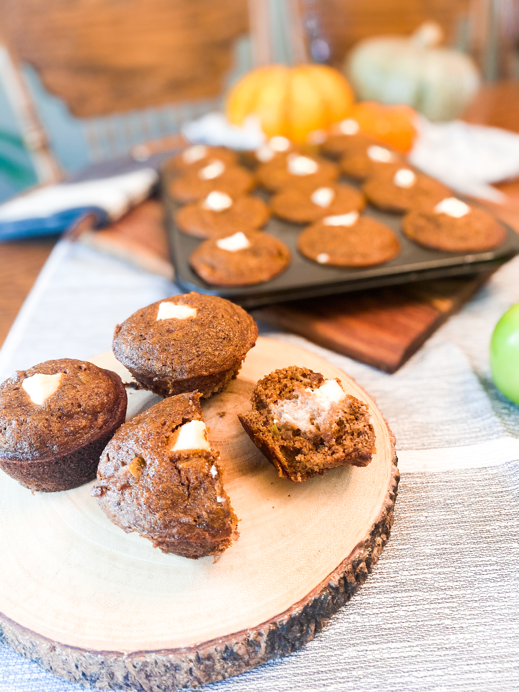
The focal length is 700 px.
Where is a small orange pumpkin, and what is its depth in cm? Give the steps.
Location: (290, 99)
Edges: (227, 102), (353, 97)
Size in pixels = √((353 - 227)² + (102 - 97)²) = 126 px
Physical size ≈ 12.7 cm
Distance from the camera = focal length · physical size / size in pixels = 700 · 12.7 / 126 = 70.6 cm
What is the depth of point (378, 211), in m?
0.543
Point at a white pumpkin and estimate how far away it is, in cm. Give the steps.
Location: (413, 73)
Edges: (345, 60), (478, 86)
Size in pixels = √((478 - 345)² + (86 - 60)²) = 136 px
Physical size ≈ 14.9 cm
Distance from the camera = focal length · physical size / size in pixels = 700 · 14.9 / 136 = 76.7 cm
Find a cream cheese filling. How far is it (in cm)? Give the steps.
Location: (308, 407)
Edges: (275, 422), (344, 391)
Size in pixels = √((344 - 275)² + (422 - 391)²) = 76 px
Physical size ≈ 3.7 cm
Distance from the camera = focal length · physical size / size in pixels = 700 · 3.7 / 76 = 34.1 cm
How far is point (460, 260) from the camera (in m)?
0.468
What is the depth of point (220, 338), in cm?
37.1
